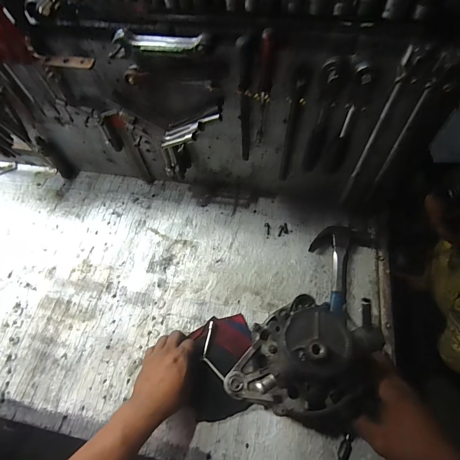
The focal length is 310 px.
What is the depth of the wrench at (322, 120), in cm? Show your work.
Opposite edges: (336, 56), (312, 170)
Actual size across the view ≈ 20.4 cm
Apparent size = √((336 - 312)² + (170 - 56)²) = 116 px
Distance = focal length × actual size / apparent size = 310 × 20.4 / 116 = 54.5 cm
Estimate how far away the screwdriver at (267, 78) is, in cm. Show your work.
Opposite edges: (268, 27), (260, 142)
Actual size across the view ≈ 19.3 cm
Apparent size = √((268 - 260)² + (142 - 27)²) = 115 px
Distance = focal length × actual size / apparent size = 310 × 19.3 / 115 = 52.0 cm
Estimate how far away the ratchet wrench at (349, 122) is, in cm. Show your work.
Opposite edges: (369, 63), (332, 173)
Actual size across the view ≈ 20.3 cm
Apparent size = √((369 - 332)² + (173 - 63)²) = 116 px
Distance = focal length × actual size / apparent size = 310 × 20.3 / 116 = 54.2 cm
